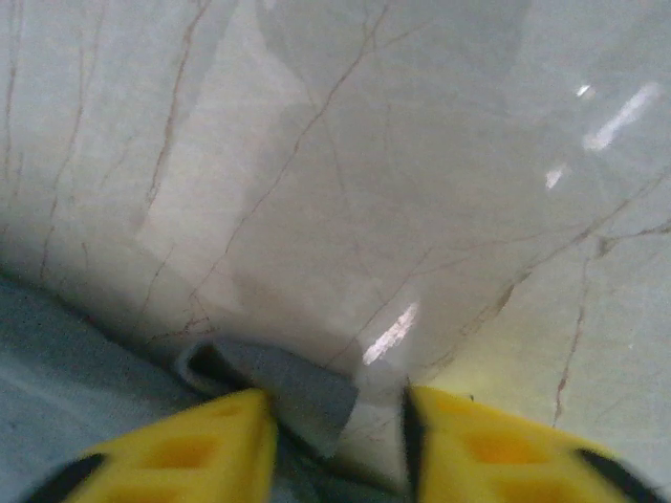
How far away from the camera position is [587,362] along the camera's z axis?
0.08 m

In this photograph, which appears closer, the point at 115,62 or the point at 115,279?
the point at 115,62

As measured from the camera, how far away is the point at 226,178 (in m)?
0.07

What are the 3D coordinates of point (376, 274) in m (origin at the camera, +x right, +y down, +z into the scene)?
(0.008, 0.004, 0.075)

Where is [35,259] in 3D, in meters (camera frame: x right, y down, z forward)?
(-0.063, 0.001, 0.087)

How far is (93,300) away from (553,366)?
0.320 ft

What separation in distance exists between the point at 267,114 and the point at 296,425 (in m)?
0.06

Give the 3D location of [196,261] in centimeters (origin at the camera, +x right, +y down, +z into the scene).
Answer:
(-2.6, 0.2, 8.0)

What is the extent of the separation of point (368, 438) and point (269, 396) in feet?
0.10

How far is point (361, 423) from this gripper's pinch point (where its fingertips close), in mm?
10

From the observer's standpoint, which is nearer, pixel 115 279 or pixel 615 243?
pixel 615 243

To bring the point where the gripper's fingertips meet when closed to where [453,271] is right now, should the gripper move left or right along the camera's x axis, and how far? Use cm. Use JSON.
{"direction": "right", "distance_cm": 2.0}

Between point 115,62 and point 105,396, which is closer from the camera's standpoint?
point 115,62

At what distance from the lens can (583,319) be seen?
0.07 metres

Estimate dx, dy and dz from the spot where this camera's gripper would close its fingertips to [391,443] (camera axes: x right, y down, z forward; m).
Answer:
(0.014, 0.012, 0.008)

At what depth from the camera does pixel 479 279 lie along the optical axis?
72 mm

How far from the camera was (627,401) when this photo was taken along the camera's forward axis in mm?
82

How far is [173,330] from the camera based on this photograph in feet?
0.30

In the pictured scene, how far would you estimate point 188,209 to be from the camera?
0.07 m

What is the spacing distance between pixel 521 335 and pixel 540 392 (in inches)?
0.65

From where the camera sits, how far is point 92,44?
61 millimetres

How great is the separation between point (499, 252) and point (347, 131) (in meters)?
0.03

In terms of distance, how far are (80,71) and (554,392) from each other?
10.4cm

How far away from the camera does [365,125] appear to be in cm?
6.1
